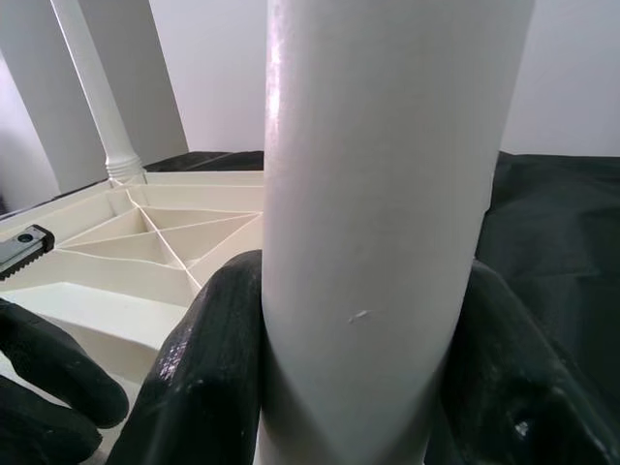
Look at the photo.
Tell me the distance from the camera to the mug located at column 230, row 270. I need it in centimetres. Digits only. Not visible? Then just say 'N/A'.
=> N/A
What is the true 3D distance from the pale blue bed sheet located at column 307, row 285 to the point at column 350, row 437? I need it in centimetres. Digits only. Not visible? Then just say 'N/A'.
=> N/A
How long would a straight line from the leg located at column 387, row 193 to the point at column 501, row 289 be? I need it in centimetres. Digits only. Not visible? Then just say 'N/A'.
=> 2.9
